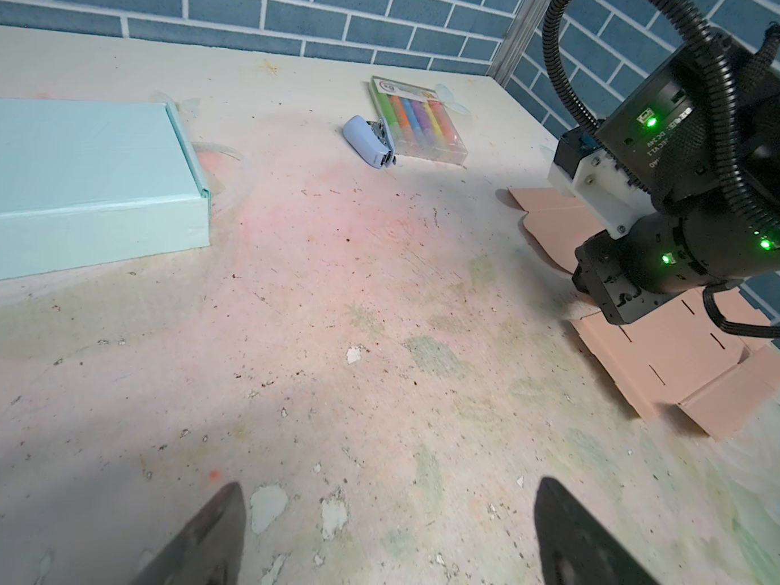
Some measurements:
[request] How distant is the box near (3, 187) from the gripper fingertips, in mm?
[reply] It's 263 millimetres.
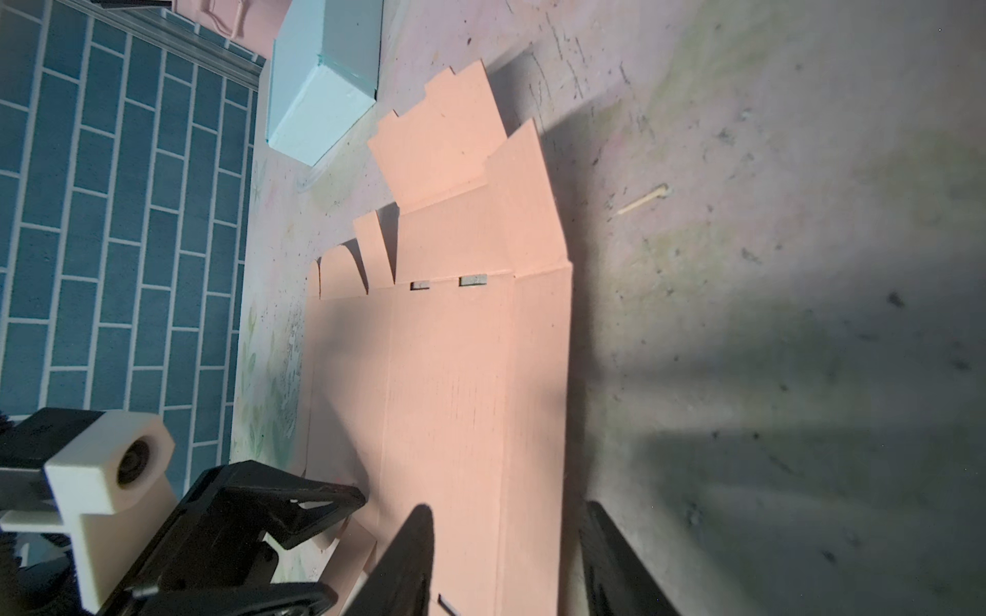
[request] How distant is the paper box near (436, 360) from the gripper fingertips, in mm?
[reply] It's 96 millimetres.
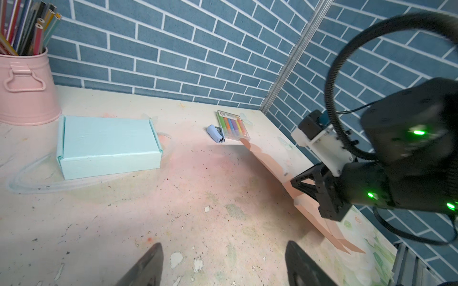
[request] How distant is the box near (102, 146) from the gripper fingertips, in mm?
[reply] It's 292 millimetres.
